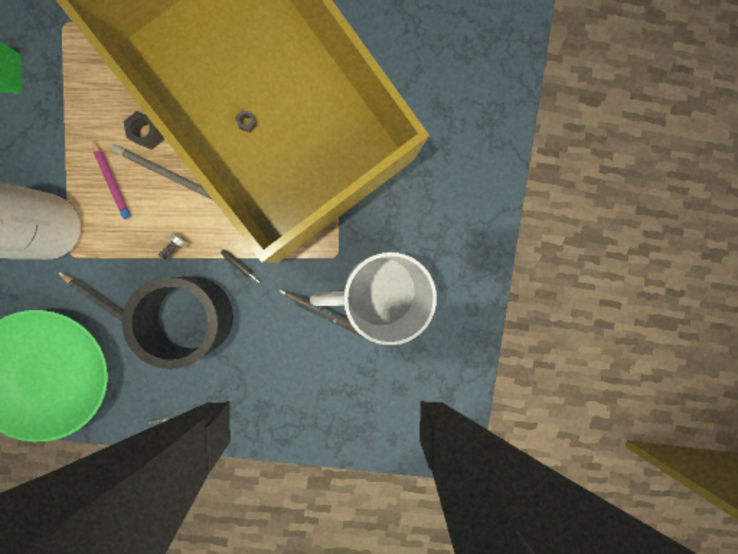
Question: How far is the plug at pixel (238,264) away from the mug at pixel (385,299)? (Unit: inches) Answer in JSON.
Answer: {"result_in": 7.0}

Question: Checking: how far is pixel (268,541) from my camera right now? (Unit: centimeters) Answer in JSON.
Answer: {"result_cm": 133.3}

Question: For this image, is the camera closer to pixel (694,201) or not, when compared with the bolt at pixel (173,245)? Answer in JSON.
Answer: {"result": false}

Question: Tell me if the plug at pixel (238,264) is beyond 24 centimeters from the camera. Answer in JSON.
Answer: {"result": true}

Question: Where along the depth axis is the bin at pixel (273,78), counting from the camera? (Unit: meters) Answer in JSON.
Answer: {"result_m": 0.382}

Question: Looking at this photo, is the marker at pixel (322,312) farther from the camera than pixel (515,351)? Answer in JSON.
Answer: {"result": false}

